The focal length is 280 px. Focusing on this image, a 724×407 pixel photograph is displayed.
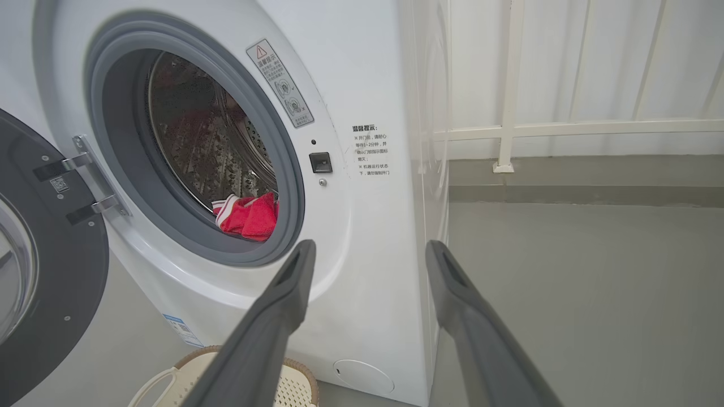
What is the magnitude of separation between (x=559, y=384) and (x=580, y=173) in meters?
0.73

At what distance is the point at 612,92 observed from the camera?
79.1cm

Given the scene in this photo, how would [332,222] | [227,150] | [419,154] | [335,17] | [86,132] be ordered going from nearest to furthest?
[335,17] → [419,154] → [332,222] → [86,132] → [227,150]

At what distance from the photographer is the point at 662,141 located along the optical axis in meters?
0.86

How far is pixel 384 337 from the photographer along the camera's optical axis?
0.37 metres

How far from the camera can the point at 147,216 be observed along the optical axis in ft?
1.41

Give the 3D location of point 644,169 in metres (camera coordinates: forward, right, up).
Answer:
(0.869, 0.931, 0.124)

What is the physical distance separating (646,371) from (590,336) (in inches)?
3.73

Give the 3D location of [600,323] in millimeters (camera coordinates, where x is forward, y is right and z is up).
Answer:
(549, 491, -240)

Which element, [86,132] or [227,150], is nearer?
[86,132]

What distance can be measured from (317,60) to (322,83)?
17 mm

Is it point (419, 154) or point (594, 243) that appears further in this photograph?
point (594, 243)

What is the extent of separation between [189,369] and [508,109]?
40.20 inches

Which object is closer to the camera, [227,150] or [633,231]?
[227,150]

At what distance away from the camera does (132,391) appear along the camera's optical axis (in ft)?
1.89

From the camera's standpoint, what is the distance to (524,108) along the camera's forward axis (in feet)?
2.89

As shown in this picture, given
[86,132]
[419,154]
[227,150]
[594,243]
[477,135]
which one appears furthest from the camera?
[477,135]

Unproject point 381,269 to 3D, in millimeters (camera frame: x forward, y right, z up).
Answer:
(304, 22, -70)

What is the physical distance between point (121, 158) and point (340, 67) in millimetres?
381

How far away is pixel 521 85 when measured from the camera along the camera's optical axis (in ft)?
2.79

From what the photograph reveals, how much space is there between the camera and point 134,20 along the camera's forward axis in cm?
26.3

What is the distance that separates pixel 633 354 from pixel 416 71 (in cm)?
65.2

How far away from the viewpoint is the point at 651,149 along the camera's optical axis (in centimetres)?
88.6
